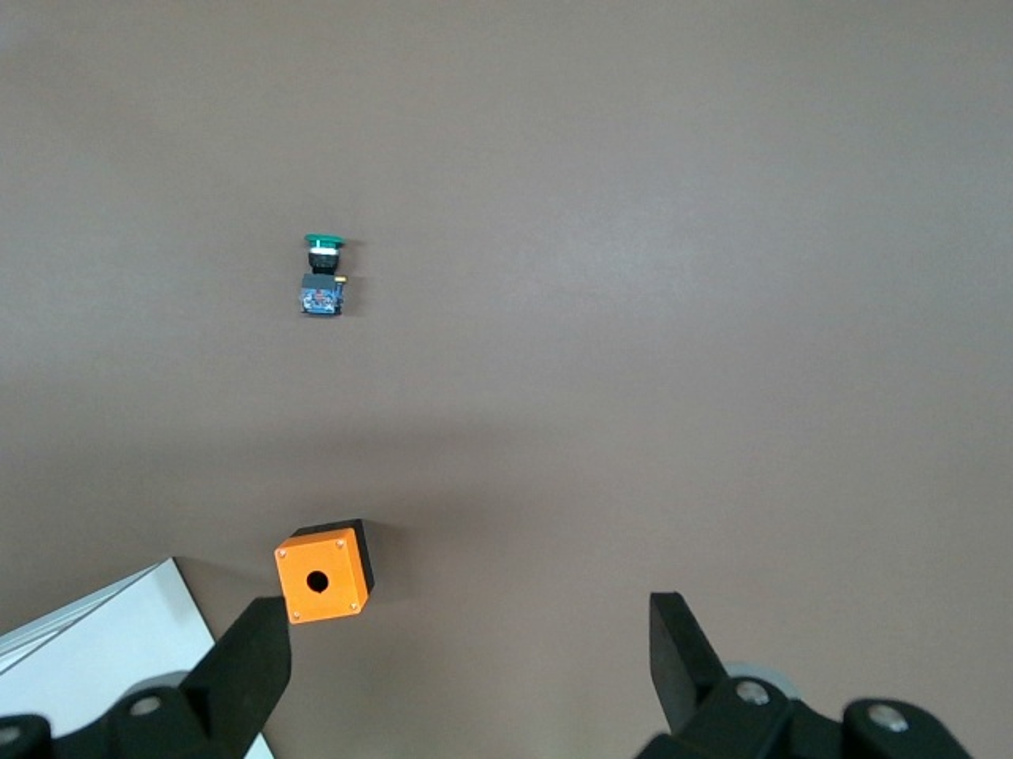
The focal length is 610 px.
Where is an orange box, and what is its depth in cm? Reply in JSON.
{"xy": [325, 570], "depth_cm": 60.0}
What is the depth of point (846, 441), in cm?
63.7
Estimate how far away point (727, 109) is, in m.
0.606
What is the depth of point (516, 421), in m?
0.643
